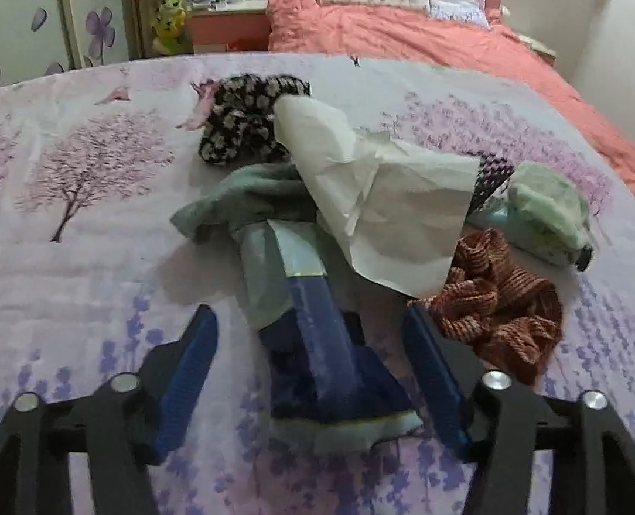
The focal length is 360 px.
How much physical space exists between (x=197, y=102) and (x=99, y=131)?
8.9 centimetres

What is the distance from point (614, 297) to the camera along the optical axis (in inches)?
7.29

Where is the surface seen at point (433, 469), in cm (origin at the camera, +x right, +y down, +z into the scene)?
(4.8, 8.8, 12.5)

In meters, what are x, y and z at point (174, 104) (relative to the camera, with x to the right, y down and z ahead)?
(-0.125, -0.131, 0.275)

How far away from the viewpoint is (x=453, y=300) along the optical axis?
138mm

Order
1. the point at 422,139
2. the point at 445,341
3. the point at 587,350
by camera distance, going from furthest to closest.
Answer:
the point at 422,139, the point at 587,350, the point at 445,341

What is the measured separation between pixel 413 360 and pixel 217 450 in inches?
3.26

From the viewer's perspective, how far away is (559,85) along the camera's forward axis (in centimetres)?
119.5

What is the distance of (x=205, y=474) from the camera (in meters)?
0.116

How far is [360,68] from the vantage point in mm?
357

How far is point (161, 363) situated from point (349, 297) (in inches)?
4.08

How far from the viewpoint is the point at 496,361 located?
0.125m

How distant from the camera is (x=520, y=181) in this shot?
0.233 meters

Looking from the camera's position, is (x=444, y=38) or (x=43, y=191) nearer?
(x=43, y=191)

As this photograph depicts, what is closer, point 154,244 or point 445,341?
point 445,341

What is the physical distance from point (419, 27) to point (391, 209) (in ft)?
5.489

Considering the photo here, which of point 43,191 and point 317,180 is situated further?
point 43,191

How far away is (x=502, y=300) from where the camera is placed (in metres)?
0.153

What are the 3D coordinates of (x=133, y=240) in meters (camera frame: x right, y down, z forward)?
(-0.100, -0.008, 0.179)

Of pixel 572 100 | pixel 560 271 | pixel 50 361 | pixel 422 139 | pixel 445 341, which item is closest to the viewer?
pixel 445 341

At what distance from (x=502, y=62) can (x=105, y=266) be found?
1.642 m

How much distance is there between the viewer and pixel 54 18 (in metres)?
0.858
